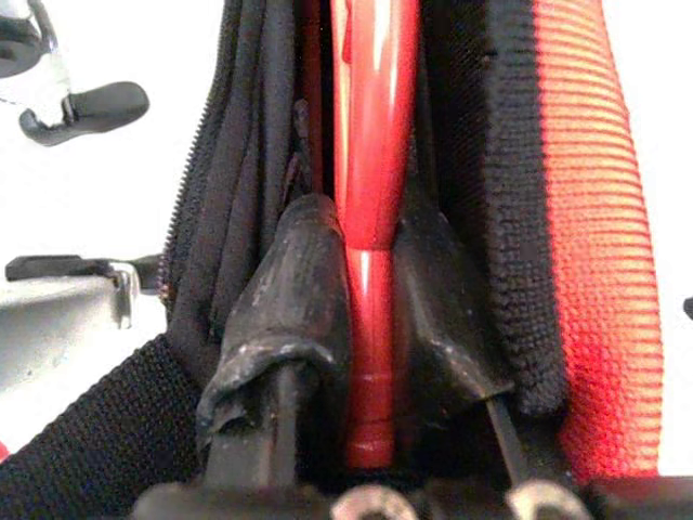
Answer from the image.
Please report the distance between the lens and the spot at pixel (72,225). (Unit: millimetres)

634 mm

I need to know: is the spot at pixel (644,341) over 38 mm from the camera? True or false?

true

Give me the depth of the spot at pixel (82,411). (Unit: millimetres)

69 mm

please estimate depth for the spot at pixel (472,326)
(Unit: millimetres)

57 mm

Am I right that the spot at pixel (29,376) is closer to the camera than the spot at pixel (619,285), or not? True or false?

false

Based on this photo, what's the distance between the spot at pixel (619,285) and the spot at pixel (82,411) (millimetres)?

85 mm

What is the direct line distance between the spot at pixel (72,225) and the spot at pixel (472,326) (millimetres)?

711 mm

